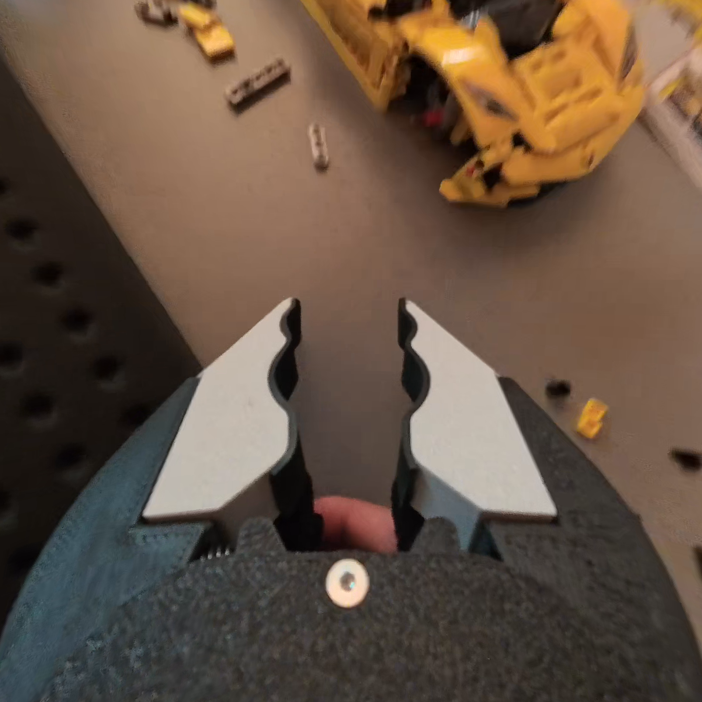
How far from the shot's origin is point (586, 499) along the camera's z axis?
0.065m

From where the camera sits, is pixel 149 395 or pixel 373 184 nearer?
pixel 149 395

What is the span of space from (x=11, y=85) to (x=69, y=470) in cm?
16.6

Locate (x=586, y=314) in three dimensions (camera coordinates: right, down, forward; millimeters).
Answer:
(126, -20, 186)

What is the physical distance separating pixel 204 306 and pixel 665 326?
24.0 cm

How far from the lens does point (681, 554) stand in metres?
0.166

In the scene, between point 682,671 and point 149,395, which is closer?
point 682,671

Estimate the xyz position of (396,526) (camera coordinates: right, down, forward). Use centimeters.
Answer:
(1.9, 7.1, 14.7)

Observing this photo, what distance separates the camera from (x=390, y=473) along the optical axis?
156 millimetres

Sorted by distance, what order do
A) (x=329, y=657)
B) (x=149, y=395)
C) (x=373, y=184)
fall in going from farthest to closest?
1. (x=373, y=184)
2. (x=149, y=395)
3. (x=329, y=657)

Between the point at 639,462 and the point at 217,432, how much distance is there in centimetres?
19.8

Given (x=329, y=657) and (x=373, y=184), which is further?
(x=373, y=184)

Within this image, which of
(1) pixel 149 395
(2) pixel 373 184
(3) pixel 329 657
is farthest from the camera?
(2) pixel 373 184

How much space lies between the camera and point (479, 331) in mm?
175

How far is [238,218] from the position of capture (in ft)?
0.555

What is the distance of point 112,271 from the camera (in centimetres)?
13.7

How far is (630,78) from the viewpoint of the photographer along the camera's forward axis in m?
0.176

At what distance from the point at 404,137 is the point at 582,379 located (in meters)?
0.160

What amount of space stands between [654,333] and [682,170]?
0.116 metres

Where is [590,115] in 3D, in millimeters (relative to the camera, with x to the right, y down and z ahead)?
(115, -114, 165)

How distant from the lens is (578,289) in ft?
0.616

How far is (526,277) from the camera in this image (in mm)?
185
